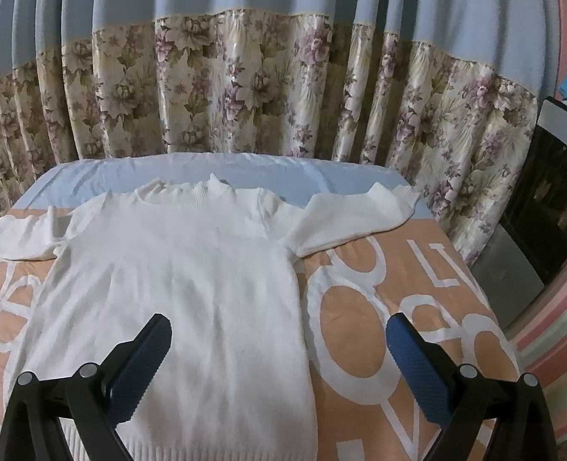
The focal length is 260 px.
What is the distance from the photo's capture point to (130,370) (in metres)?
0.066

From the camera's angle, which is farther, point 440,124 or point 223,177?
point 440,124

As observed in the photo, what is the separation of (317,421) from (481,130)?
85.9cm

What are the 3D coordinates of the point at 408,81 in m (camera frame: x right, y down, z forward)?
(0.381, -0.456, 0.638)

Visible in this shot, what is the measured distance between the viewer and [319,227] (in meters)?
0.420

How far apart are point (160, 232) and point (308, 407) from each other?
1.073 ft

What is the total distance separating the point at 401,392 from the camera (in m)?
0.223

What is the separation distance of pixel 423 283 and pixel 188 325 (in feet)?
1.092

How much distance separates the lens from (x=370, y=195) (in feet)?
1.708

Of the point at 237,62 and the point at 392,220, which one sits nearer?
the point at 392,220

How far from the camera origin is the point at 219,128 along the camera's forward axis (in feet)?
2.600

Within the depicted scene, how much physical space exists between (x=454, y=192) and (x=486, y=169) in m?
0.157

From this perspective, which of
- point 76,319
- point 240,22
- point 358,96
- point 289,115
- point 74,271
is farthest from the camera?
point 289,115

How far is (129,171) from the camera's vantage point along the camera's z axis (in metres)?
0.539

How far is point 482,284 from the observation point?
819 millimetres

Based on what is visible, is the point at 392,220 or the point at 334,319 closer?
the point at 334,319

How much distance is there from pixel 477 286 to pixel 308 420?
36.8 cm

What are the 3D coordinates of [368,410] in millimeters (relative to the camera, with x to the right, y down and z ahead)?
(87, 180, 209)

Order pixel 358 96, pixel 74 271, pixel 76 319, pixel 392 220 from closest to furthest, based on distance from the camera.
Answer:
pixel 76 319 → pixel 74 271 → pixel 392 220 → pixel 358 96

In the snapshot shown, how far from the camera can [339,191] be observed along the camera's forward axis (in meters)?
0.533

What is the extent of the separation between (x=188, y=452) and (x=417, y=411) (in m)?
0.234

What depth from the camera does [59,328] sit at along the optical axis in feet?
0.724

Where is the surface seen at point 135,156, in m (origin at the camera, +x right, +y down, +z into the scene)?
(-0.522, -0.269, 0.801)
